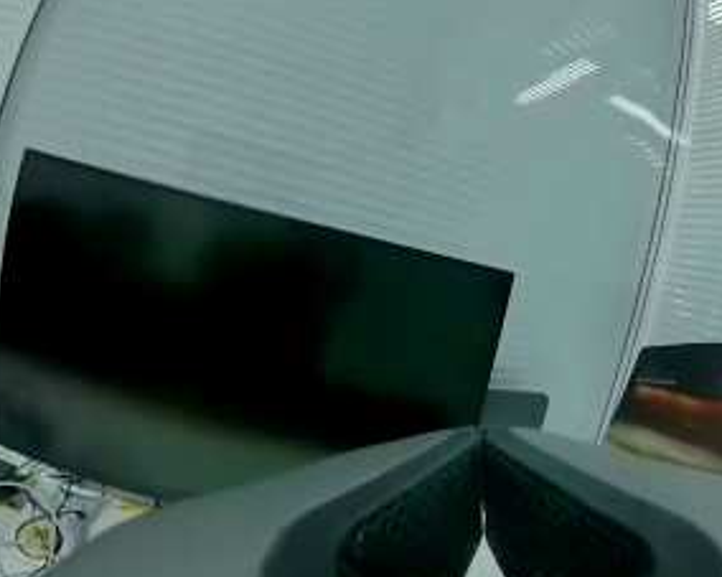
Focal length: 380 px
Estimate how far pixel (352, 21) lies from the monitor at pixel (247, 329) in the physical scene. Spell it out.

four hundred ninety millimetres

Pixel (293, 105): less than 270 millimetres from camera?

nope

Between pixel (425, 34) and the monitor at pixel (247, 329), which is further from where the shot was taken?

pixel (425, 34)

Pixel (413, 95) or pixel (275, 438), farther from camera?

pixel (413, 95)

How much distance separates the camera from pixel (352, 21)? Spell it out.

five hundred forty-seven millimetres

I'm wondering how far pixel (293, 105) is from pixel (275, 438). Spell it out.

four hundred fifty-nine millimetres

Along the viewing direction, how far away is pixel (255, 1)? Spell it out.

five hundred twenty-six millimetres

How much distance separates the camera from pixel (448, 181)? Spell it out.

six hundred twelve millimetres

